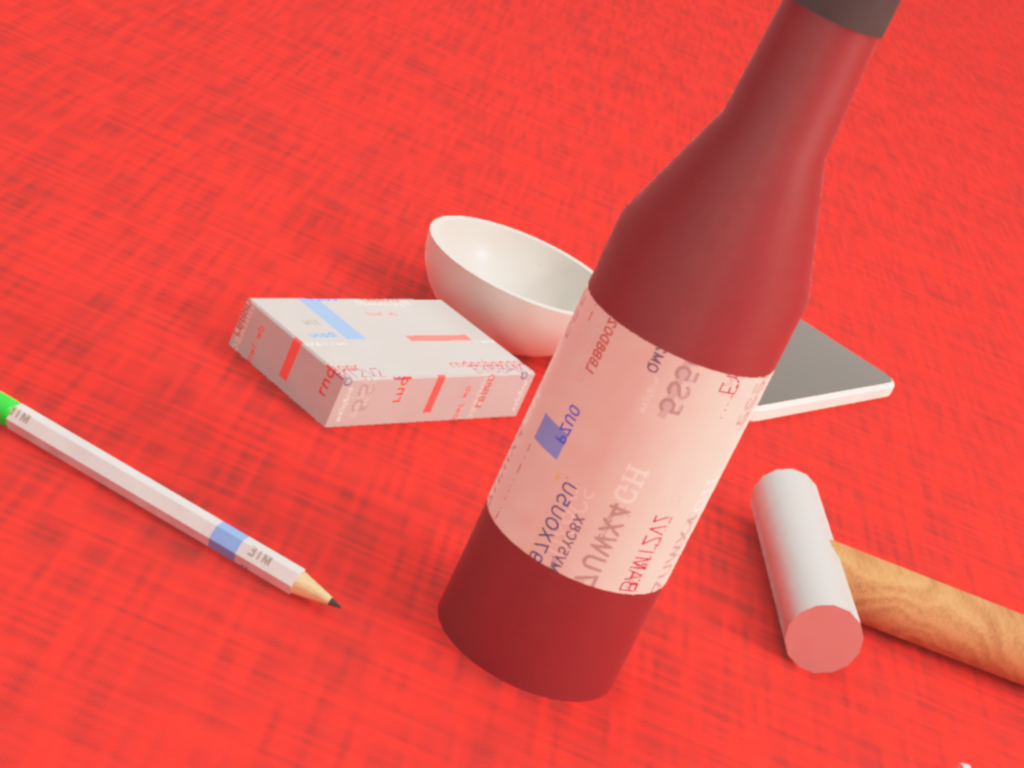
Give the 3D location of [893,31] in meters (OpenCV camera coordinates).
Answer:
(0.423, -0.391, 2.246)

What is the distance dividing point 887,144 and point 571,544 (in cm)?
110.6

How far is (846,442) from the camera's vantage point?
929 millimetres

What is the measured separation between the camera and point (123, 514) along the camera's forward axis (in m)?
0.600

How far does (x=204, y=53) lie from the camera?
106.4 centimetres

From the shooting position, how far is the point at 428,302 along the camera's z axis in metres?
0.805

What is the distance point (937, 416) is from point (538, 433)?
479mm

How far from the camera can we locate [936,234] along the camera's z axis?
140.3cm

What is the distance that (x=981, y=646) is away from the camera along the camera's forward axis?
2.434 feet

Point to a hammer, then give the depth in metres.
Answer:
(874, 586), 0.735 metres

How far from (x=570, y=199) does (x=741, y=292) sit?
0.552 m

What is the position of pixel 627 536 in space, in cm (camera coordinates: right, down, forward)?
(3.3, 4.4, 58.5)

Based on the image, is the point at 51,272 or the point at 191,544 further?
the point at 51,272

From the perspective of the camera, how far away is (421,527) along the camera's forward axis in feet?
2.209

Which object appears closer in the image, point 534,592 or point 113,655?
point 113,655

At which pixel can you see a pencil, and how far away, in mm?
(160, 501), 603 mm

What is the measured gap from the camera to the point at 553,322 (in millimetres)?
824

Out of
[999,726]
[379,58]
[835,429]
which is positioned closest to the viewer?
[999,726]

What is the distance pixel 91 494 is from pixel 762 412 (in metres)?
0.380
